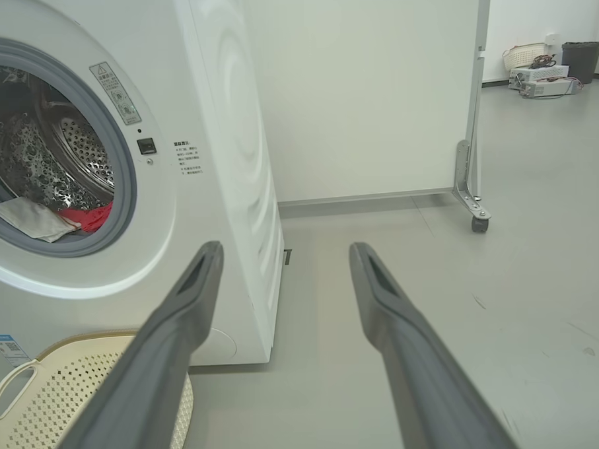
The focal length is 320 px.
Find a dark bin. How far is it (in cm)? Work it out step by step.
Location: (582, 59)
Opposite edges: (561, 63), (597, 63)
Span in pixels = 597 - 561 = 36 px
Actual span: about 24.5 cm
Depth = focal length * actual span / span in pixels = 320 * 24.5 / 36 = 217.8 cm
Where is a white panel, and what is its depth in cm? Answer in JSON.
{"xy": [366, 82], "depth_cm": 89.1}
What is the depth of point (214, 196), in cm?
44.2
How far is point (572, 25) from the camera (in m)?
2.372
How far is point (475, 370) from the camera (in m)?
0.568
